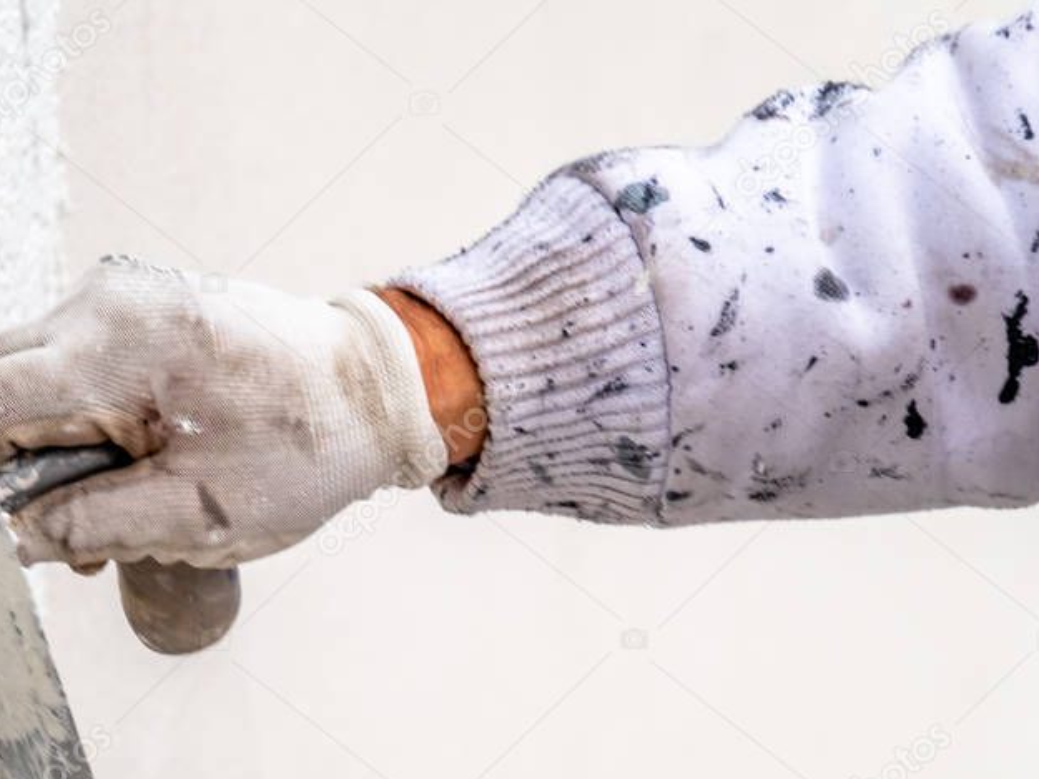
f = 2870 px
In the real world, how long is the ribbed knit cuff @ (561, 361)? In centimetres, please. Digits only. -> 9.4
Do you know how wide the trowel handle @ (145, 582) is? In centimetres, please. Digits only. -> 3.8
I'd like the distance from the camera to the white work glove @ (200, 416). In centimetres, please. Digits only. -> 78.4
